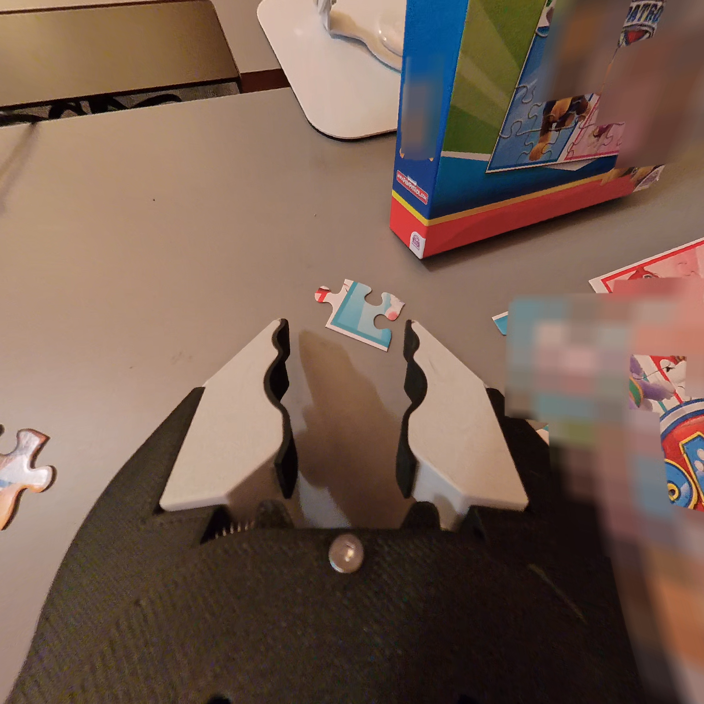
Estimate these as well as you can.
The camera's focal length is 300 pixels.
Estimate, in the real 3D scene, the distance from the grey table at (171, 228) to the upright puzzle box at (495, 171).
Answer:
182 mm.
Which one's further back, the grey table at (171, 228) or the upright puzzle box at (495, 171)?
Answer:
The grey table.
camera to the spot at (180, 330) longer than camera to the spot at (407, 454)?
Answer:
Yes.
